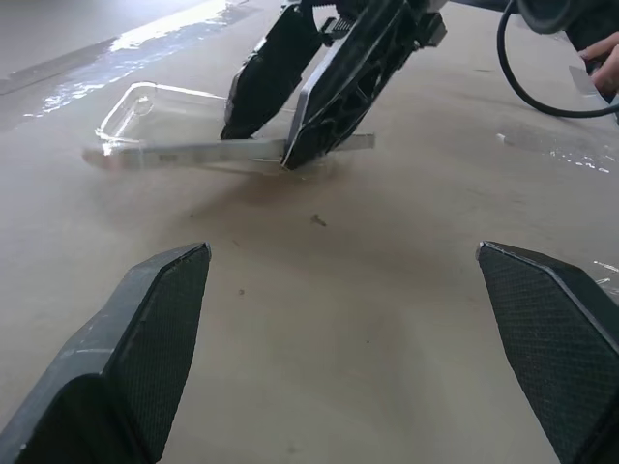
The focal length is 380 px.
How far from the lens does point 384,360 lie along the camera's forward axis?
12.7 cm

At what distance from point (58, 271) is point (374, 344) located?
11.9cm

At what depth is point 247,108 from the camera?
0.624 ft

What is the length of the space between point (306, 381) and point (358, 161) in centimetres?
13.0

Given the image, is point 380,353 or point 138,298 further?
point 380,353

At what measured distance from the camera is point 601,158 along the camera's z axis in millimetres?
248

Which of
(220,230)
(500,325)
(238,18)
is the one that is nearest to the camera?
(500,325)

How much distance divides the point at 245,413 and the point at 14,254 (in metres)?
0.110

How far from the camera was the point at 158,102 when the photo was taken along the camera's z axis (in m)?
0.237

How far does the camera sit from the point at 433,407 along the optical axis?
0.117 metres

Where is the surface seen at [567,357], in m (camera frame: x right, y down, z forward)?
(0.046, 0.022, 0.067)

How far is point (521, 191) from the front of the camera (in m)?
0.209

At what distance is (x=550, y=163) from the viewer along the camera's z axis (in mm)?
236

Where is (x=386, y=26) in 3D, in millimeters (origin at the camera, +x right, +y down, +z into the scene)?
(27, -74, 134)

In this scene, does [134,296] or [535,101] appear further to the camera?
[535,101]

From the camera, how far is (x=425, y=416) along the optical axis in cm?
11.4
